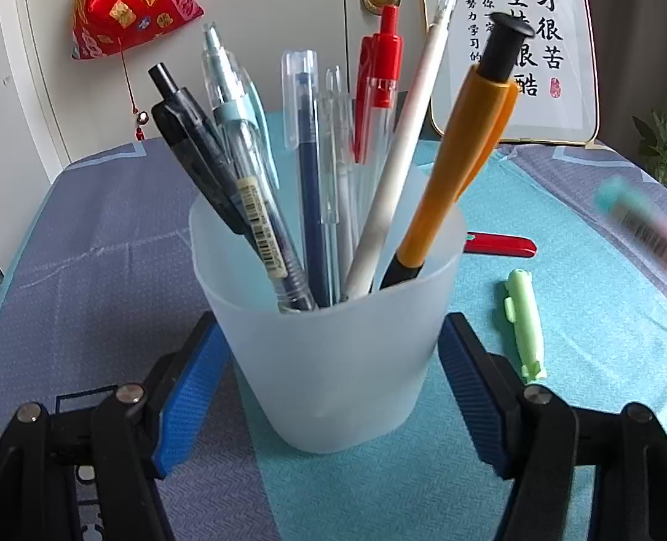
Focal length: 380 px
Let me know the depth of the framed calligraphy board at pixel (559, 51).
27.9 centimeters
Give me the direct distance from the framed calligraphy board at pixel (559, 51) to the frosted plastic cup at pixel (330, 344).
37.8 centimeters
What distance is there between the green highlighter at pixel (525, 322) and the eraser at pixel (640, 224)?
8.1 centimeters
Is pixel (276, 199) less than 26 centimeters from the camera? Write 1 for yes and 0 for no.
1
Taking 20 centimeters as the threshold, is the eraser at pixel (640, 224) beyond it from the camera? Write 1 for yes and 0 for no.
0
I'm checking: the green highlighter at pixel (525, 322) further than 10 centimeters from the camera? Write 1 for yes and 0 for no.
1
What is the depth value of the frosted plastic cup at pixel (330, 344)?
8.2 centimeters
